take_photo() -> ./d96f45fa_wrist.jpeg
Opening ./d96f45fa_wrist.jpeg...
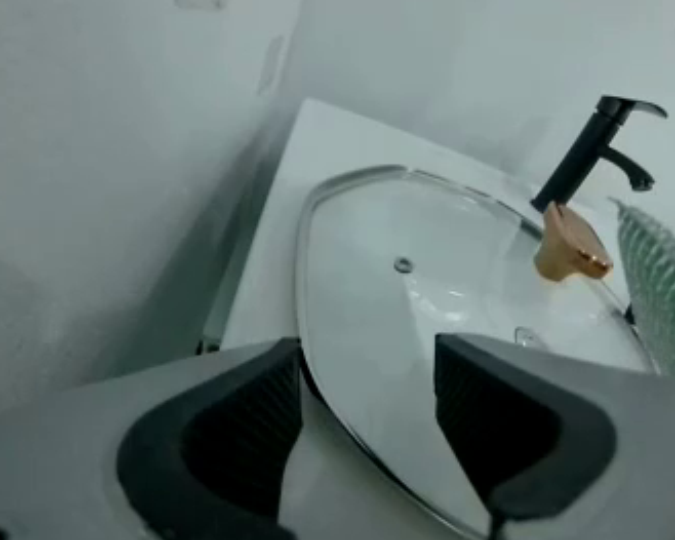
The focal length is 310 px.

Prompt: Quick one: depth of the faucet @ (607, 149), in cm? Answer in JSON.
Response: {"estimate_cm": 28.0}

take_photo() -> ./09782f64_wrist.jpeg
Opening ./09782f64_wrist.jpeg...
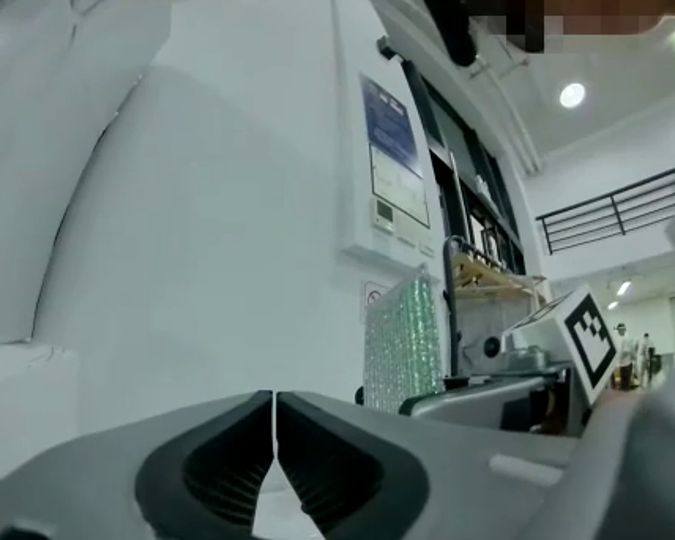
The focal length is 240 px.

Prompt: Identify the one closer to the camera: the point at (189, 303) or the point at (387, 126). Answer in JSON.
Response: {"estimate": "point at (189, 303)"}

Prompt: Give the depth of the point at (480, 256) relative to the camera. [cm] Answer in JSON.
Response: {"estimate_cm": 111.6}

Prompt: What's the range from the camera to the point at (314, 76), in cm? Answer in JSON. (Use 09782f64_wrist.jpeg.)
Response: {"estimate_cm": 73.9}

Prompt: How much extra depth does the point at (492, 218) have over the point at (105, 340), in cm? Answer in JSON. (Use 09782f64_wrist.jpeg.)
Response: {"estimate_cm": 245.1}

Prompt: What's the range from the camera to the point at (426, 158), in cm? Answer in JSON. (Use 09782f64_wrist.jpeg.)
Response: {"estimate_cm": 103.8}

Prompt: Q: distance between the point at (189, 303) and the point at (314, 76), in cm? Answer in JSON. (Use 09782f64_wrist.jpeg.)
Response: {"estimate_cm": 88.1}

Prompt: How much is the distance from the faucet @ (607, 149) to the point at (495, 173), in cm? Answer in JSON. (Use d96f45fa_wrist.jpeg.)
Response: {"estimate_cm": 15.8}

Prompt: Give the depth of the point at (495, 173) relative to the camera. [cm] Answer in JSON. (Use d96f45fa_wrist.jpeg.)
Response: {"estimate_cm": 39.4}

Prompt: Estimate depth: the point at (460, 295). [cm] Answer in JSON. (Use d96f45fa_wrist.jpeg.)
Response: {"estimate_cm": 21.2}

